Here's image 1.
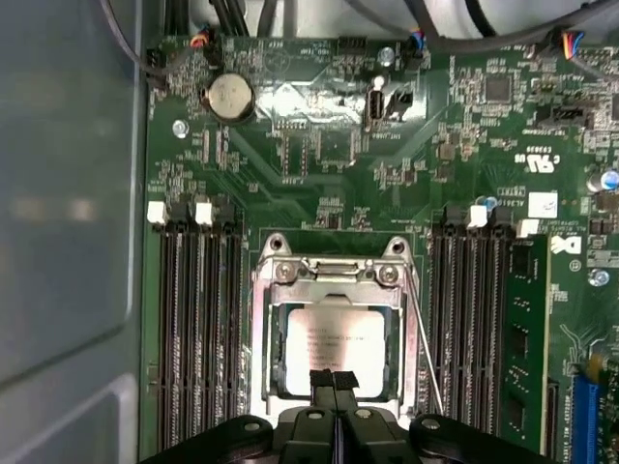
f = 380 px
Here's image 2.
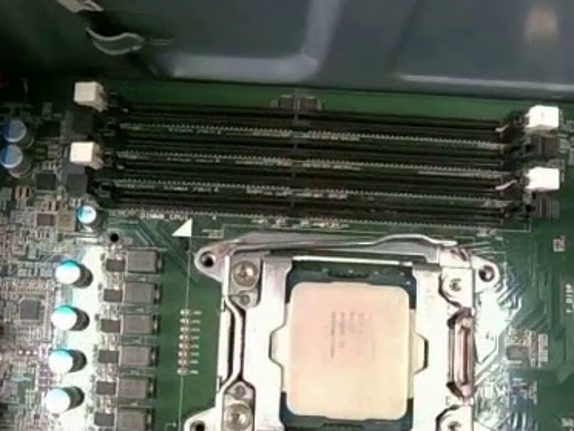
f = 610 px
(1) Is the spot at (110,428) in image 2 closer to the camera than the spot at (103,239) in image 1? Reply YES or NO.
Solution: NO
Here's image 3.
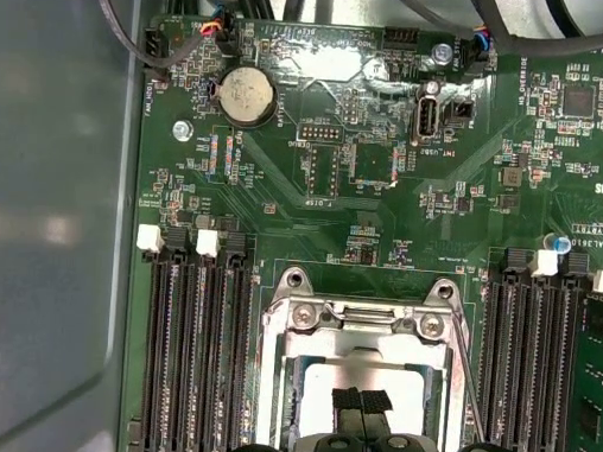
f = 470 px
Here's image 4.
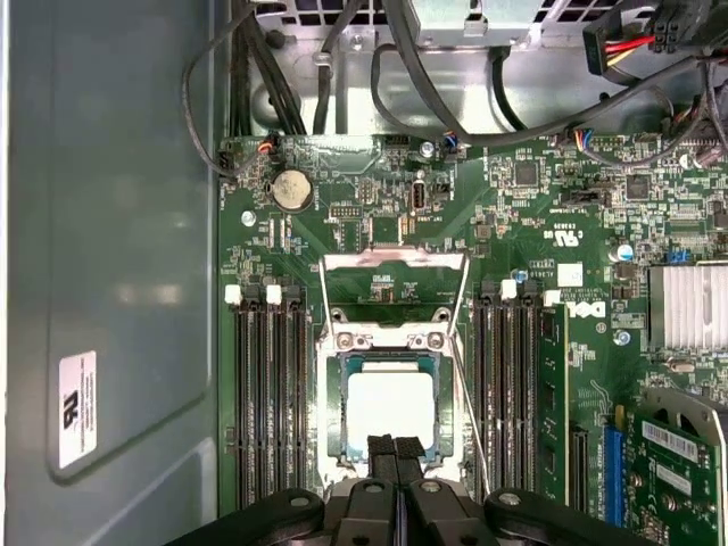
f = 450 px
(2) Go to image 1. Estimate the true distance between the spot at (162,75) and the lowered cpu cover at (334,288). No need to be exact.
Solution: 5 inches
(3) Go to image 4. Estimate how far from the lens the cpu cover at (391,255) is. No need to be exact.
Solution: 9 inches
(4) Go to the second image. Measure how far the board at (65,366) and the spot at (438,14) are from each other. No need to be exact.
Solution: 6 inches
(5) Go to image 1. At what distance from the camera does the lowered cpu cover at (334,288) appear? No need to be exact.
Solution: 7 inches
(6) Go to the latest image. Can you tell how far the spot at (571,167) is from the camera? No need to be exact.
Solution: 9 inches
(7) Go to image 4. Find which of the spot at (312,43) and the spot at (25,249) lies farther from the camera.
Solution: the spot at (312,43)
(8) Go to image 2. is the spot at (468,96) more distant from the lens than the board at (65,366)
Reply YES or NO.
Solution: YES
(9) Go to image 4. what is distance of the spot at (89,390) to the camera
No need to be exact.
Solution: 5 inches
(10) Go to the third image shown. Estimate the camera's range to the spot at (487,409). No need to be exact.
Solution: 7 inches
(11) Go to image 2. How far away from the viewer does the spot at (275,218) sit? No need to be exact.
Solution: 8 inches
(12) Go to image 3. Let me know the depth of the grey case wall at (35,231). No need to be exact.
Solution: 5 inches
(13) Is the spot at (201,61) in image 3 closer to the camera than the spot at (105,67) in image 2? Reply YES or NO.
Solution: YES
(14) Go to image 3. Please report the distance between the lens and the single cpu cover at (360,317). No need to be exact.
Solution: 7 inches
